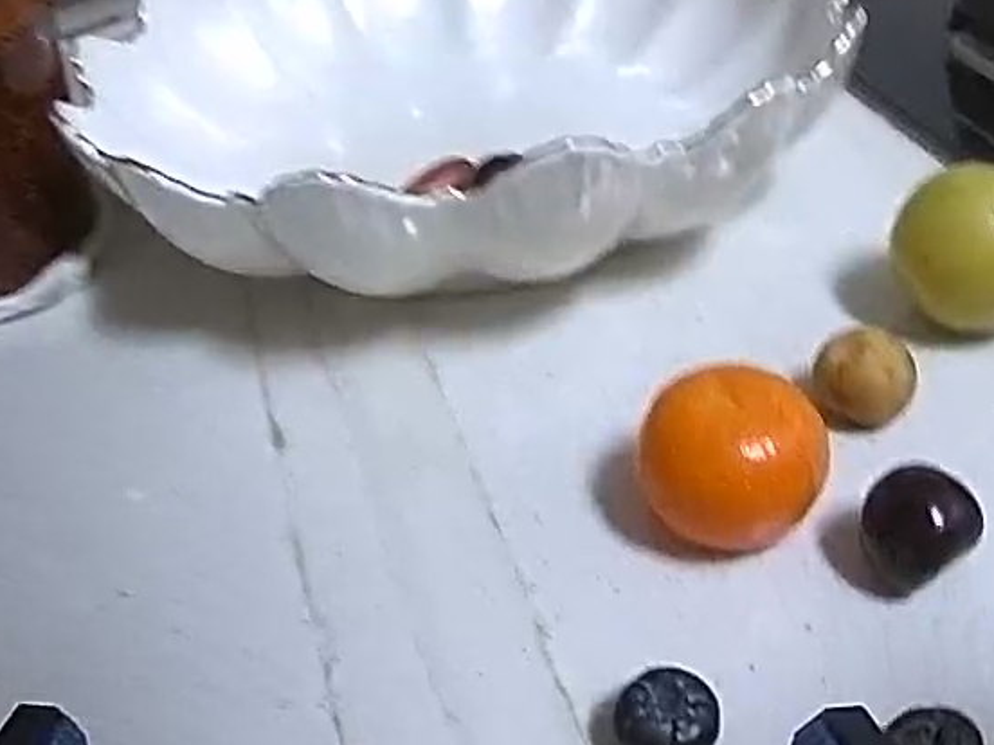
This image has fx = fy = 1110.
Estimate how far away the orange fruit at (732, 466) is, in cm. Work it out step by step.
Physical span ~ 4.3 cm
Endpoints: (732, 364), (732, 551)
Span in the image = 551 - 364 = 187 px
Distance = focal length * physical span / span in the image = 1110 * 4.3 / 187 = 25.5 cm
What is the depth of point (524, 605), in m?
0.26
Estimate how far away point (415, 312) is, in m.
0.35
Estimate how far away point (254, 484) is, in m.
0.30
